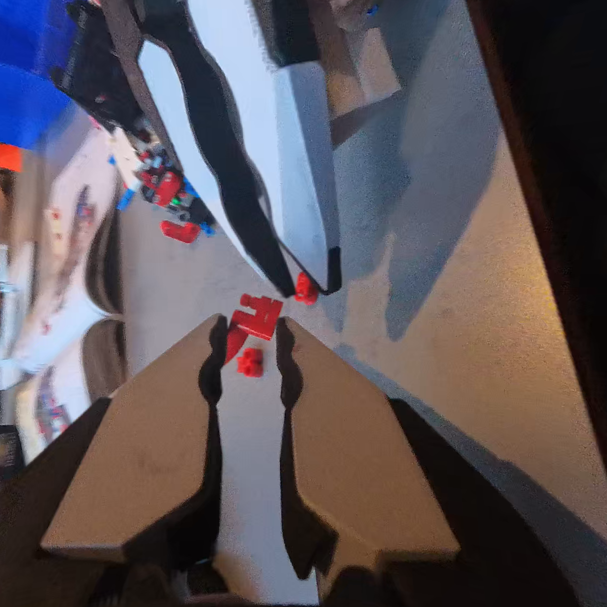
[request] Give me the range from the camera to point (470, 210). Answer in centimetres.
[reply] 15.8 centimetres
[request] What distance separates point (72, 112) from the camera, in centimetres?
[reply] 54.8 centimetres
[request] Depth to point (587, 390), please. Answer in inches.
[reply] 4.9 inches
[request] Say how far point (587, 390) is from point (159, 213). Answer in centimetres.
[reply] 29.4 centimetres
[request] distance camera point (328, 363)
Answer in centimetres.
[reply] 10.7 centimetres
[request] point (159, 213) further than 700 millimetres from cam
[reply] No
